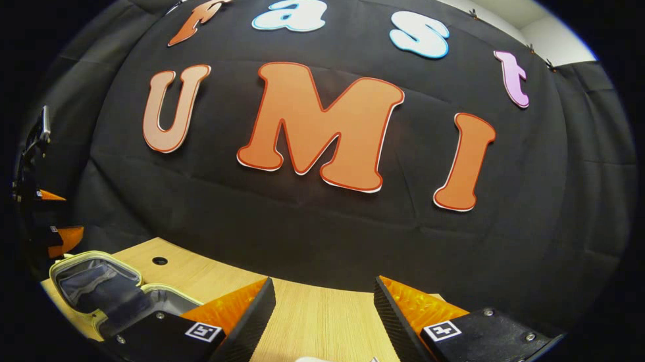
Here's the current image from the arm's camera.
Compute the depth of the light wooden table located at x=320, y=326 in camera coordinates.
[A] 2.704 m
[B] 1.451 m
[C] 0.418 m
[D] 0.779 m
[C] 0.418 m
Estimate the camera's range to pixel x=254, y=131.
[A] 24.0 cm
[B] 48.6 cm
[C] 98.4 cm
[B] 48.6 cm
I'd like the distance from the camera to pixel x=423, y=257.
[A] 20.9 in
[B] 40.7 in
[A] 20.9 in
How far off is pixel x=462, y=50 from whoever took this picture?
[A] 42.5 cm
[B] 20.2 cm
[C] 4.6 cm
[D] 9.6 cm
[A] 42.5 cm
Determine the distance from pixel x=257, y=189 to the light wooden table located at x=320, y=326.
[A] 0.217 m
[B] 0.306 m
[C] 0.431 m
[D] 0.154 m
[C] 0.431 m
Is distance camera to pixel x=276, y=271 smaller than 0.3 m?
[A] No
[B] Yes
[A] No
